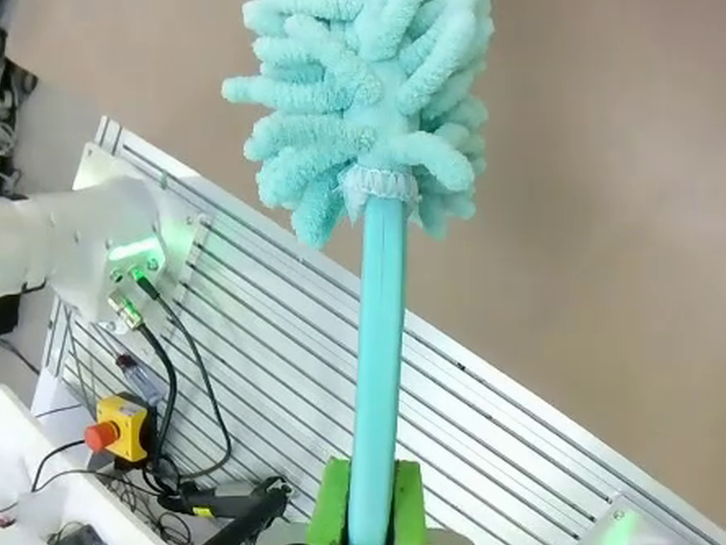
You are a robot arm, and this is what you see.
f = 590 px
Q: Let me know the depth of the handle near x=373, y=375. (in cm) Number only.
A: 13.1
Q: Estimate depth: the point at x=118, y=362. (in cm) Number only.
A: 81.6
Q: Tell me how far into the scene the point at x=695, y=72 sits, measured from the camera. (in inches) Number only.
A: 14.0
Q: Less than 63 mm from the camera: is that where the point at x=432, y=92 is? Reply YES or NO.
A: NO.
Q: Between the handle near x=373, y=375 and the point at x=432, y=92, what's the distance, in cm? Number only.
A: 6.7
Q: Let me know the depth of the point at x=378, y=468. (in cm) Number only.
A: 12.8
